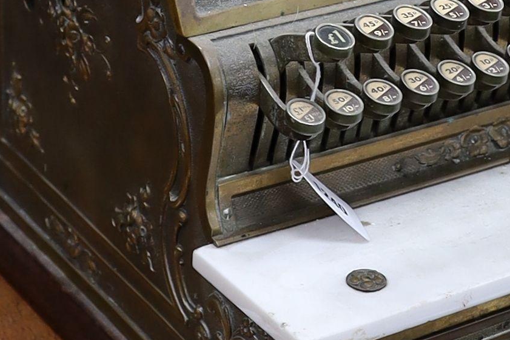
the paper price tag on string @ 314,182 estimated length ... 0.12m.
